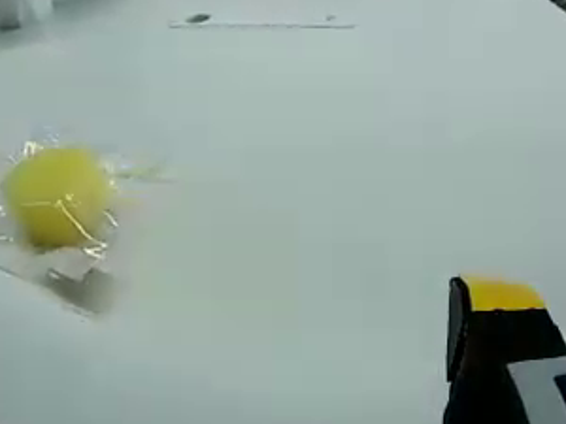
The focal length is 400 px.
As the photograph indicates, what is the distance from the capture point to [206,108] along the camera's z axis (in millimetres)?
384

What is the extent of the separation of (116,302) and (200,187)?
4.50 inches

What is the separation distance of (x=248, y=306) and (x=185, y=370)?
0.176ft

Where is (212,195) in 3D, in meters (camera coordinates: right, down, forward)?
(-0.053, -0.013, 0.299)

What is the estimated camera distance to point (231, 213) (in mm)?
286

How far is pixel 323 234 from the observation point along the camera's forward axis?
0.885 ft

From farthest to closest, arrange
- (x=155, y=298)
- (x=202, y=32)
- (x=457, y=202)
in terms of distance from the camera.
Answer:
(x=202, y=32) > (x=457, y=202) > (x=155, y=298)

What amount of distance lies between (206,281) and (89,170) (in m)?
0.12

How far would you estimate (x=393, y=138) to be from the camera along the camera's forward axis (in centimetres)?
33.8

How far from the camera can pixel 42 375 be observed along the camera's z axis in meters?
0.19

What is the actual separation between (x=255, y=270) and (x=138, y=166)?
14.8cm

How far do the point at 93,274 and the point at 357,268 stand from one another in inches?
6.77

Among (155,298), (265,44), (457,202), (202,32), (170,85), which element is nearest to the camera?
(155,298)

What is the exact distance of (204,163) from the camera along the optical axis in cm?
32.4

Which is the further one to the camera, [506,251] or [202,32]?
[202,32]

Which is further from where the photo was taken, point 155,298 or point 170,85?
point 170,85

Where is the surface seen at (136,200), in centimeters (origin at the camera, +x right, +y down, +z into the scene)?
(-11.3, -0.6, 29.6)

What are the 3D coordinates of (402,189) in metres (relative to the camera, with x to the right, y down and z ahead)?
(0.091, -0.014, 0.295)

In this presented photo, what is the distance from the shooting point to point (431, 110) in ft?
1.20

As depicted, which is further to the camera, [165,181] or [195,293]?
[165,181]

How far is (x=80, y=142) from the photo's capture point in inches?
13.76

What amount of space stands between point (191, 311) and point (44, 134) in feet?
0.89

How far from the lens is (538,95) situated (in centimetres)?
37.5
